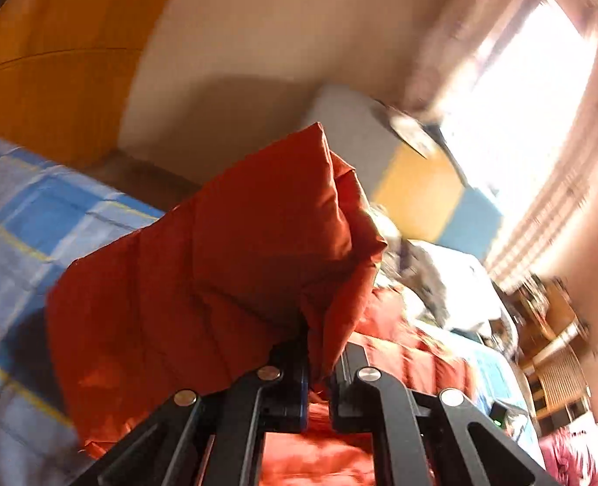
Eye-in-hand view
Distance of point 449,58 from camera < 50 centimeters?

No

Distance of point 361,170 from camera < 170 centimeters?

Yes

Distance of point 399,346 from camera < 80 centimeters?

Yes

Distance of point 427,408 from camera < 3 centimeters?

No

Distance of point 434,404 from camera < 4.3 centimeters?

No

Distance of point 299,175 from camera < 5 centimeters?

No

Find the depth of point 350,148. Report lengths in cm.

95.3 centimeters

